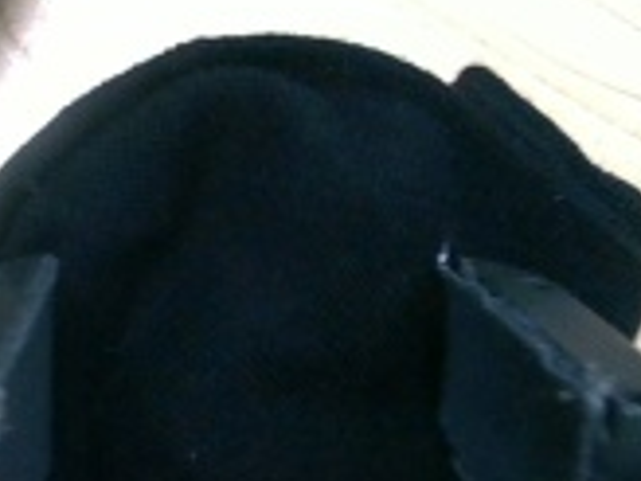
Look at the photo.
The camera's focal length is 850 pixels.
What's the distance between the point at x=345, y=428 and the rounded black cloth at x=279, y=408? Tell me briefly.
Somewhere around 0.8 cm.
